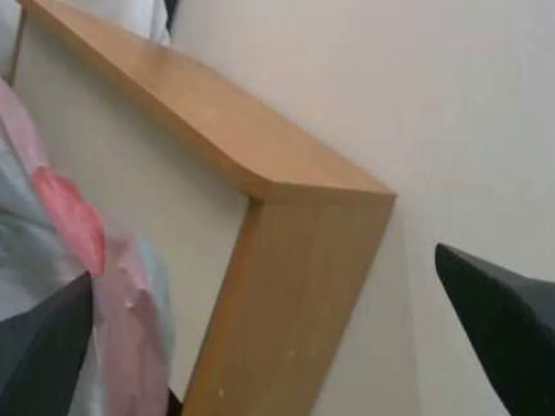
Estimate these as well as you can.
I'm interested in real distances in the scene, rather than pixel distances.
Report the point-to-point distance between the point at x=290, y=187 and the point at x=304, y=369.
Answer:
Roughly 0.27m in a straight line.
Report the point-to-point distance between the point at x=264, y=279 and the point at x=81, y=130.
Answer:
Roughly 0.22m in a straight line.
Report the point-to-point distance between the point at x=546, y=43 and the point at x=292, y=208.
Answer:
Roughly 0.34m in a straight line.
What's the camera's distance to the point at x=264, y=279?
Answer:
Close to 0.35m.
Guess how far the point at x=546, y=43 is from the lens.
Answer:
Roughly 0.48m.
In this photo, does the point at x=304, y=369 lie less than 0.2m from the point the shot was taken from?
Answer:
no
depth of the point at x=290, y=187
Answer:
It's roughly 0.33m from the lens.
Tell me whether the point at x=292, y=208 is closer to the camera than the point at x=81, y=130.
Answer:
yes
